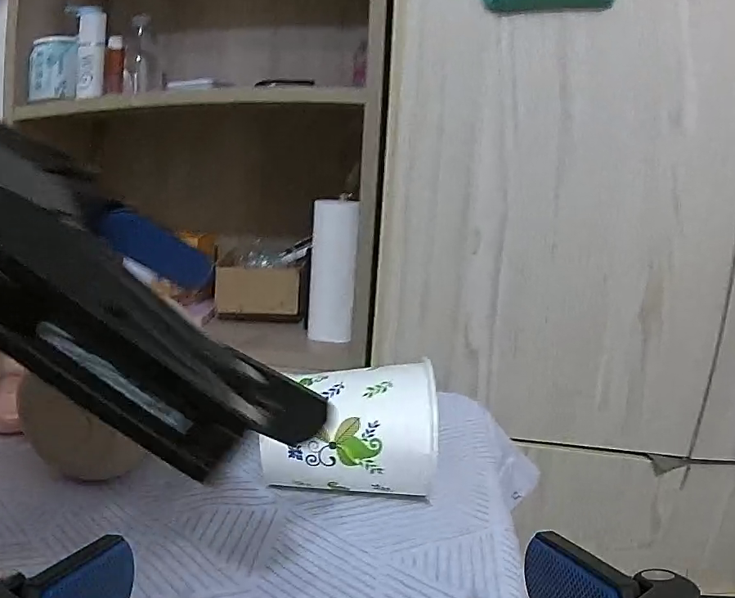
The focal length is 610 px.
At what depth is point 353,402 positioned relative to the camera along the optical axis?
0.28 m

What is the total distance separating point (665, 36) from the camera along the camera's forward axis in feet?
1.78

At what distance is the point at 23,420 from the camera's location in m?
0.27

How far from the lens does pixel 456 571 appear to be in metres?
0.24

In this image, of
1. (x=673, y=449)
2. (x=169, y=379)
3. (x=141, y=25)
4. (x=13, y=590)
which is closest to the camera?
(x=13, y=590)

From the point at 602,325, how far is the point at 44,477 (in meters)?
0.55

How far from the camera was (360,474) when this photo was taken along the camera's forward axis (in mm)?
270

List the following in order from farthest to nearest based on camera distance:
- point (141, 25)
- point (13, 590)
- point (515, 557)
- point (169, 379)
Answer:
point (141, 25) > point (515, 557) > point (169, 379) > point (13, 590)

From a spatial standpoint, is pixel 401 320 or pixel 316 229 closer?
pixel 401 320

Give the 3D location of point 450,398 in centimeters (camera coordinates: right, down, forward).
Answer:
(6.0, 7.0, 42.9)

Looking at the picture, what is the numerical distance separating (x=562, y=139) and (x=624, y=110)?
0.247ft

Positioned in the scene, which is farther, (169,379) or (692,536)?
(692,536)

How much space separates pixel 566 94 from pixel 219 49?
58.6 cm

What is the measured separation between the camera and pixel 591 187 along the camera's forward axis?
0.59 meters

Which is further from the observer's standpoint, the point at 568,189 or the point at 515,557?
the point at 568,189

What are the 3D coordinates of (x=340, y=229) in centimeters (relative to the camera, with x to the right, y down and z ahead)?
(-3.3, -8.7, 75.2)

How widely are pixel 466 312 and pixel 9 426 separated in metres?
0.46

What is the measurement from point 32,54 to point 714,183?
84.5cm

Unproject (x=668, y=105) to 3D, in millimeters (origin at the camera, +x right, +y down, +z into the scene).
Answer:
(312, -213, 560)

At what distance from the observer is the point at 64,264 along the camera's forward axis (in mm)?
123

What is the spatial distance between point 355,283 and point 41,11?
0.60 m

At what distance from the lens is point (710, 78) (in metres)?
0.55

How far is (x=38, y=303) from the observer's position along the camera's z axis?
11.9cm
